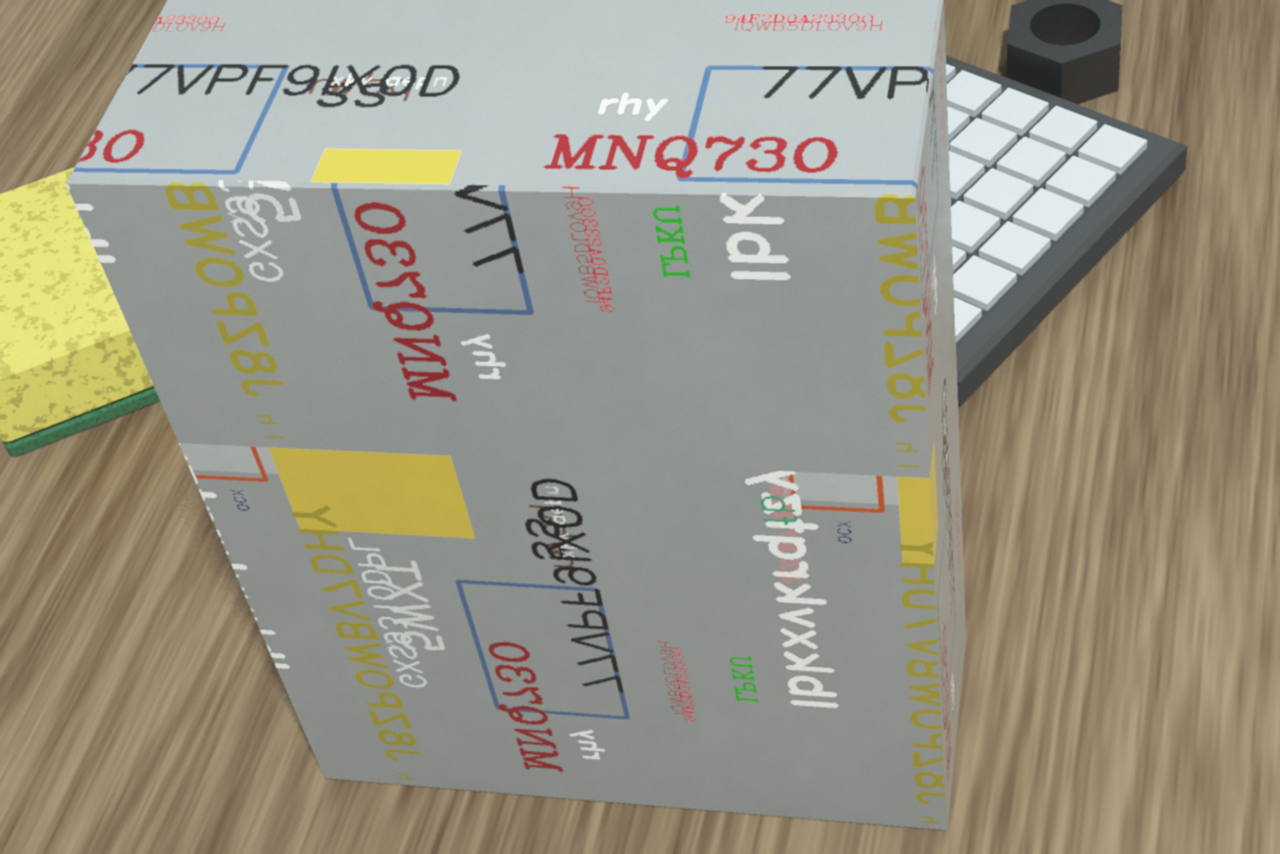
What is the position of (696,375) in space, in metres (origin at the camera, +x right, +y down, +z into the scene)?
(0.012, -0.011, 0.425)

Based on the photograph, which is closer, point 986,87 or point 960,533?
point 960,533

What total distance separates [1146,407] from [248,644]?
276 mm

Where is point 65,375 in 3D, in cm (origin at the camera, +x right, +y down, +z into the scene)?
(-18.3, -1.6, 66.1)

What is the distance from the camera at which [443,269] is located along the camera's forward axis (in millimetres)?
415

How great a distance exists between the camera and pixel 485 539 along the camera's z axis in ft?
1.568

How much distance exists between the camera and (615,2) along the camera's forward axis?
1.419 ft

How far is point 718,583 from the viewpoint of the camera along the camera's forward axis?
474mm

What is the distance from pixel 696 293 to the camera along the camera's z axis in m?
0.407

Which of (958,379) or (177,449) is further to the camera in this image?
(177,449)

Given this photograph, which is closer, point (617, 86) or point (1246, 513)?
point (617, 86)

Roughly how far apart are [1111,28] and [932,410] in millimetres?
330

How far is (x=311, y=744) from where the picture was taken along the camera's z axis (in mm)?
559

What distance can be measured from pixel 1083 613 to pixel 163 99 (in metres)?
0.290

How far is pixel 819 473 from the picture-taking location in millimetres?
440

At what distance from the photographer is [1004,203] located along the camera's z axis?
0.669m

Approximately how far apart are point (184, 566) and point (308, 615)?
13.2 cm

